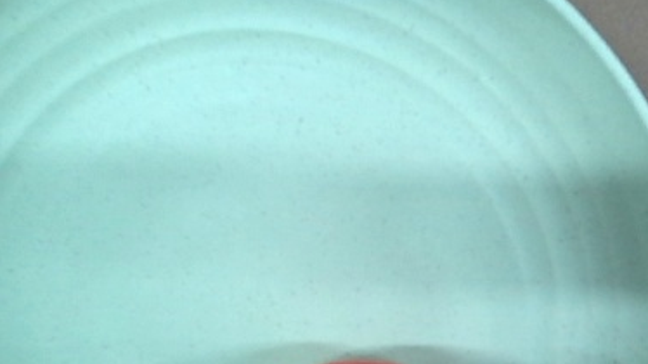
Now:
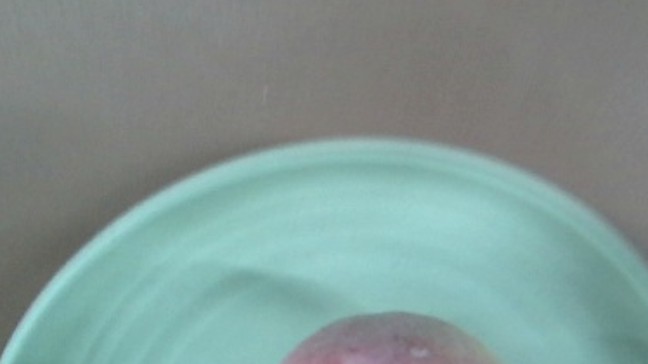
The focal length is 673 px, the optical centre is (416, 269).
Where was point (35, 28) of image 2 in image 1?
out of view
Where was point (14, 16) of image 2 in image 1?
out of view
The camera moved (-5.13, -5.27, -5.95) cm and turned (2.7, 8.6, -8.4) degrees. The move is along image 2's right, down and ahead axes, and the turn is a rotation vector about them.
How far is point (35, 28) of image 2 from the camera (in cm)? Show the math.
Same point in image 1: out of view, so can't triangulate
Depth by eye ≈ 19.2 cm
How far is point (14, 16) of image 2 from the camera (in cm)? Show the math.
Same point in image 1: out of view, so can't triangulate
Depth by eye ≈ 19.1 cm
